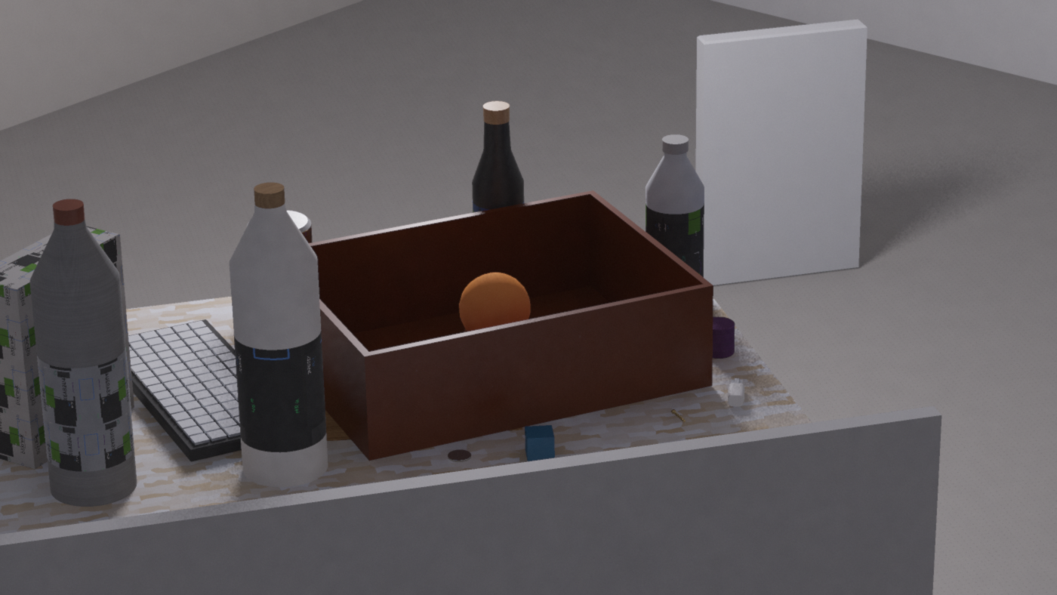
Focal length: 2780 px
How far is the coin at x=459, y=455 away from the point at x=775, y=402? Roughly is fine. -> 0.4 m.
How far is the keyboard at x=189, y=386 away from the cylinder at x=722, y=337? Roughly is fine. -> 0.6 m.
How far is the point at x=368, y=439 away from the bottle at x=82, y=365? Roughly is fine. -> 0.3 m.
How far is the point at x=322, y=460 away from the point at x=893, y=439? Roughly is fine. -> 0.6 m.
